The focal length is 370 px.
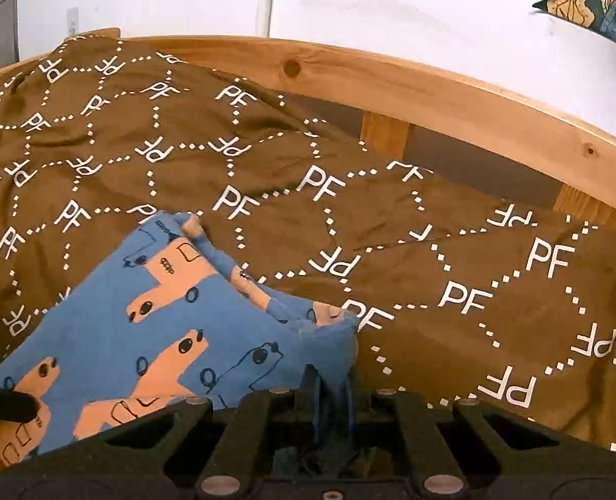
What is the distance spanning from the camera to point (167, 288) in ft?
0.66

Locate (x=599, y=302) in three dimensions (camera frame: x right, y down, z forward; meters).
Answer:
(0.194, 0.031, 0.198)

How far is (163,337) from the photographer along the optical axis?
0.18m

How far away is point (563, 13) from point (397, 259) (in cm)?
28.3

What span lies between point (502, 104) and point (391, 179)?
0.11 metres

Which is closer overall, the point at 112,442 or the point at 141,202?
the point at 112,442

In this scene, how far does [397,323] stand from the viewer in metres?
0.22

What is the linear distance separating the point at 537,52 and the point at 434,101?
0.395 ft

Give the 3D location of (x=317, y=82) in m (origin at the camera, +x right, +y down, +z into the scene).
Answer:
(0.007, -0.163, 0.345)

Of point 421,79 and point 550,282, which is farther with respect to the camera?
point 421,79

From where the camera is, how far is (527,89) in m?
0.29

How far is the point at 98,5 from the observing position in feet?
1.77

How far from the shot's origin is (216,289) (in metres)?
0.20

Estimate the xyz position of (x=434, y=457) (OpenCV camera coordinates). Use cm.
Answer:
(2.2, 3.7, 5.8)

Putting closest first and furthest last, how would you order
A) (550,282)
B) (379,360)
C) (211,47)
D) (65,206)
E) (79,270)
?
1. (379,360)
2. (550,282)
3. (79,270)
4. (65,206)
5. (211,47)

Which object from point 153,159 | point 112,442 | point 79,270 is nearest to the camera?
point 112,442

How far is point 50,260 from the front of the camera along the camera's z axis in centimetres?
26.0

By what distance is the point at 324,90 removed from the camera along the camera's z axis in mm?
346

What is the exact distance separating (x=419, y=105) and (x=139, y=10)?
19.79 inches

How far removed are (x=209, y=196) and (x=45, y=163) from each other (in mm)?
180

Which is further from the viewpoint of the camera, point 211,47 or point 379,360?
point 211,47

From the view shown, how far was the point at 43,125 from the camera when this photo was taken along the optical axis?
317mm
